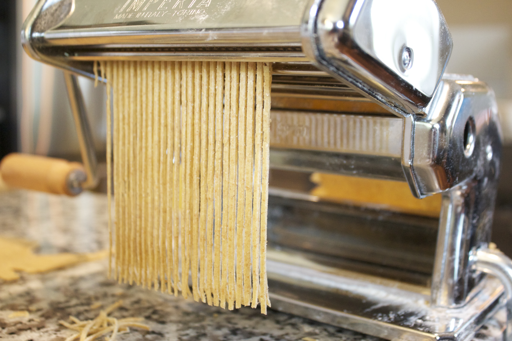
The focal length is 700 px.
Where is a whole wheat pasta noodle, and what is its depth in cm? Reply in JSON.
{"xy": [265, 181], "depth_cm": 36.4}
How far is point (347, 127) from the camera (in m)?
0.408
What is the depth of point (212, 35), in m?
0.338
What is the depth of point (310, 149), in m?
0.427
